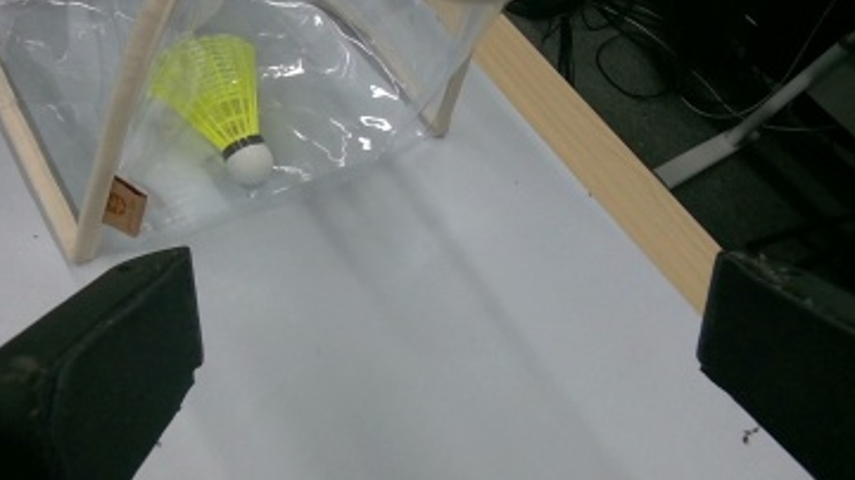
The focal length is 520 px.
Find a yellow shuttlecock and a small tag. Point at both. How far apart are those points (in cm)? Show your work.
Yellow shuttlecock: at (205, 72), depth ~ 29.7 cm
Small tag: at (127, 200), depth ~ 24.8 cm
Difference across the image ~ 8.0 cm
Depth difference = 29.7 - 24.8 = 4.9 cm
Distance = sqrt(difference across the image**2 + depth difference**2) = sqrt(8.0**2 + 4.9**2) = 9.4 cm
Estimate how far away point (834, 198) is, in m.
1.528
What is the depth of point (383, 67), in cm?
40.1
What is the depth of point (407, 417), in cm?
27.4
